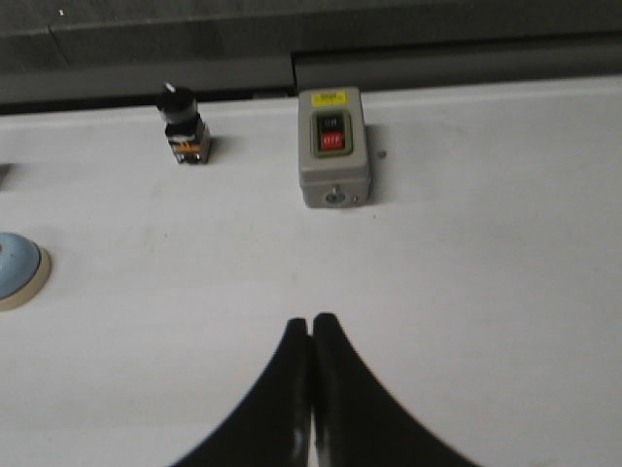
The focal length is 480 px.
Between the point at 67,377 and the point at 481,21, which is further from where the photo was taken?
the point at 481,21

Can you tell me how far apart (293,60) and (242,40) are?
60 millimetres

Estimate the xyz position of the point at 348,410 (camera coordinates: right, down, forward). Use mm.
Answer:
(6, 29, 73)

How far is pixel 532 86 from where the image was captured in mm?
495

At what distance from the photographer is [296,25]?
44.3 cm

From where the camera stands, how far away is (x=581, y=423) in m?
0.298

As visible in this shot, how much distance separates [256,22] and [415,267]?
263mm

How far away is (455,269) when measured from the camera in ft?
1.224

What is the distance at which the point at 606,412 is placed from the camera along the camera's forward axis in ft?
0.987

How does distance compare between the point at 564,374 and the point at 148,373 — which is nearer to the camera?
the point at 564,374

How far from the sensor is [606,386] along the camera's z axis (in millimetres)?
310

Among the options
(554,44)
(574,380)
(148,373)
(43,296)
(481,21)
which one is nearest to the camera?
(574,380)

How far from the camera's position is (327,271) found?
383 millimetres

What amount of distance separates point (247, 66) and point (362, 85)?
122mm

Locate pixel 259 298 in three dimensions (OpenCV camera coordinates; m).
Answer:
(-0.038, 0.059, 0.374)

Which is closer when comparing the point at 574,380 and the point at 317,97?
the point at 574,380

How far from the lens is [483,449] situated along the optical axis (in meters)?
0.295

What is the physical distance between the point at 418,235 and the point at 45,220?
33.4 centimetres

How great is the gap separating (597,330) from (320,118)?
263 mm

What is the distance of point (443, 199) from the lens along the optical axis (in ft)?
1.366

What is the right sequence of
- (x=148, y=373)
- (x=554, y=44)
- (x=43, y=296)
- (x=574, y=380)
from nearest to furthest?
(x=574, y=380) → (x=148, y=373) → (x=43, y=296) → (x=554, y=44)

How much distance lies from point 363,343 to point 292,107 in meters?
0.272

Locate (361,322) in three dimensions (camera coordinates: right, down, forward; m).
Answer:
(0.039, 0.074, 0.354)
